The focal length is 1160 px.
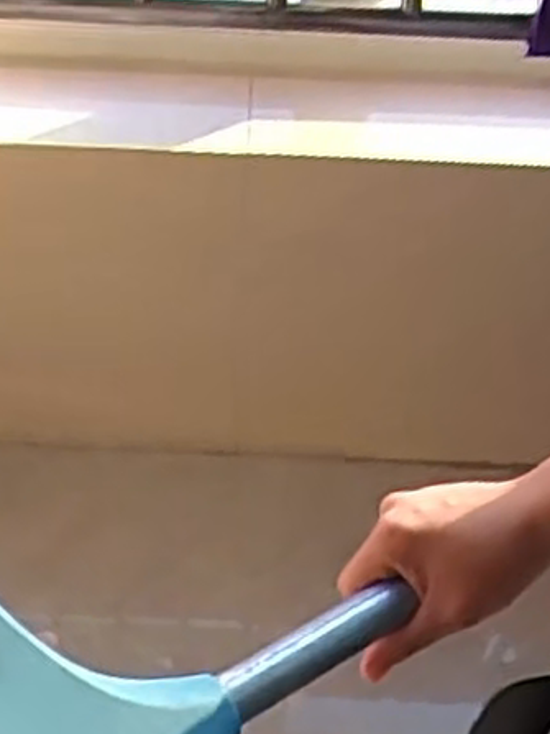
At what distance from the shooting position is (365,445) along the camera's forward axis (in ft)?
5.130

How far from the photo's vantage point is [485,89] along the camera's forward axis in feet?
4.058

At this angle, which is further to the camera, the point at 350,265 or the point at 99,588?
the point at 99,588

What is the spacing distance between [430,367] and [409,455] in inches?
7.33

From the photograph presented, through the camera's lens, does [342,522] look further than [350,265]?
Yes

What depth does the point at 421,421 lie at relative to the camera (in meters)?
1.517

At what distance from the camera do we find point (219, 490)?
5.335ft

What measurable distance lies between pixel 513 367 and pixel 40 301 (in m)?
0.583

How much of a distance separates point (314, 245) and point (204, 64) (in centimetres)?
22.5

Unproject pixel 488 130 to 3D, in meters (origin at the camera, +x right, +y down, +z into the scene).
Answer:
(0.217, -0.241, 1.191)

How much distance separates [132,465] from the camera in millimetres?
1601

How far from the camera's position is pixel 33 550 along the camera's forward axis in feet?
5.578

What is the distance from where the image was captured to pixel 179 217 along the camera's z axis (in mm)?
1249

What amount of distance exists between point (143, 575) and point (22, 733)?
1263mm

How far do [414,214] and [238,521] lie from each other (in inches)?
24.40

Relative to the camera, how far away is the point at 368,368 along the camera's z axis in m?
1.442

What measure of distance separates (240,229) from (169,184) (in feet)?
0.324

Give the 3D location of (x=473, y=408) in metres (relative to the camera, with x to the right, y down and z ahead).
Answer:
(0.256, 0.054, 1.500)

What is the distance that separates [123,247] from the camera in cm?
129.2

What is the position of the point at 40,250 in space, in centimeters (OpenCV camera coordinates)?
(-26.6, -13.1, 130.3)
